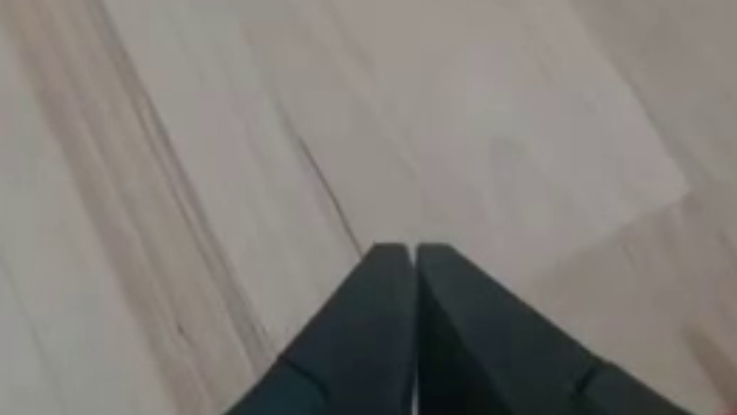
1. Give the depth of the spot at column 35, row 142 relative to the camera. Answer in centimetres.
20.8
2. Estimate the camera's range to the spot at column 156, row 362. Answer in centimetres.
19.8
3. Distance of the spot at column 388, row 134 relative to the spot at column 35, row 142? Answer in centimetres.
8.1
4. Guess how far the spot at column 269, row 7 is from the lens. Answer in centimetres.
20.7
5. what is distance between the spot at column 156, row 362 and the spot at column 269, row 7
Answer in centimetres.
8.3
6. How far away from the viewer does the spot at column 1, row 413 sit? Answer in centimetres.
19.9
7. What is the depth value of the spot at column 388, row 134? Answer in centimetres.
20.1
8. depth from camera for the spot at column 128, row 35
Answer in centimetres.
20.9
